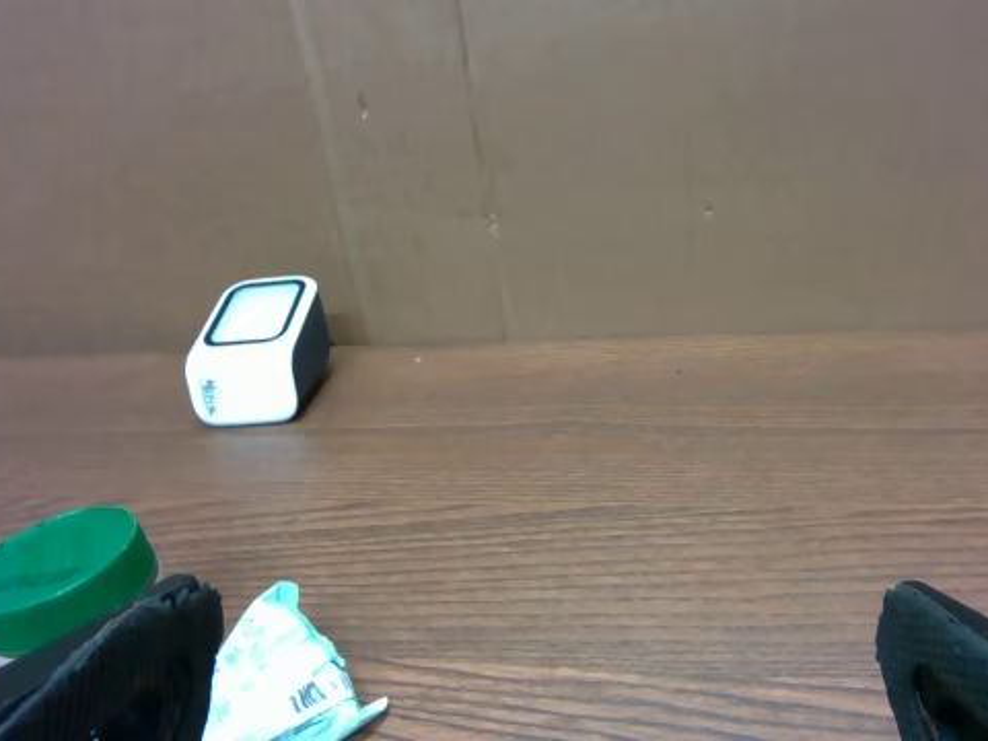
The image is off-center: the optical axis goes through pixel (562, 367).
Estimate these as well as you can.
What is the position of the soft white-and-green Kleenex tissue pack relative to the gripper's fingertip point, as x, y, z in centimeters with camera axes x right, y down, z forward?
(-11.6, 9.8, 18.1)
Relative to the gripper's fingertips, what are the x, y and z of the green-lidded jar? Camera axes x right, y down, z forward; units centimeters.
(-20.3, 4.8, 17.9)
